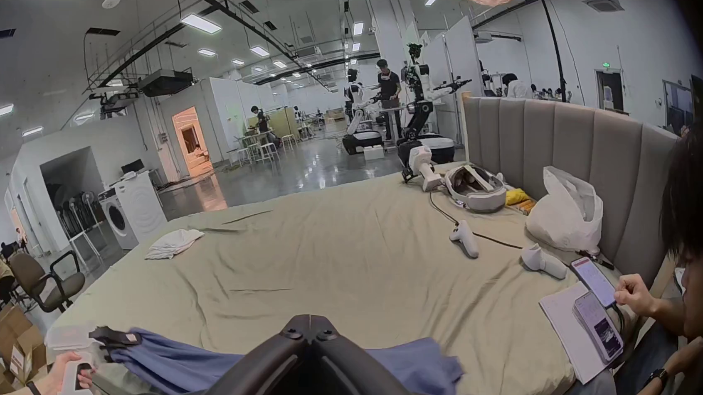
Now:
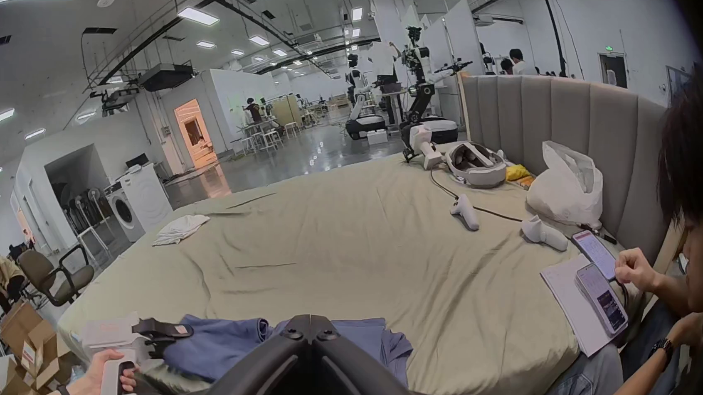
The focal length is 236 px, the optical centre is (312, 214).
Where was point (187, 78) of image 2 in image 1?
[186, 85]
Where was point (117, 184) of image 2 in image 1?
[112, 190]
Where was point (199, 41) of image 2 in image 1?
[200, 49]
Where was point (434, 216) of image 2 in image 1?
[433, 242]
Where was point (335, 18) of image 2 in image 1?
[336, 31]
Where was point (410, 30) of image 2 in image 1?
[411, 47]
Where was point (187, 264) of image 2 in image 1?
[181, 282]
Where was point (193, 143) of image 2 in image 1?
[190, 151]
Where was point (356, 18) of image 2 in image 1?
[356, 33]
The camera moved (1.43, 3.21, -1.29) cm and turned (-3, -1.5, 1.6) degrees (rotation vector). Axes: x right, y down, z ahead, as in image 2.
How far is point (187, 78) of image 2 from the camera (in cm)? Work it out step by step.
Same point in image 1: (186, 85)
Lens distortion: too large to triangulate
Estimated depth ≈ 624.3 cm
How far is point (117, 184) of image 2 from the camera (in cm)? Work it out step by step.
Same point in image 1: (112, 190)
Lens distortion: too large to triangulate
Estimated depth ≈ 214.8 cm
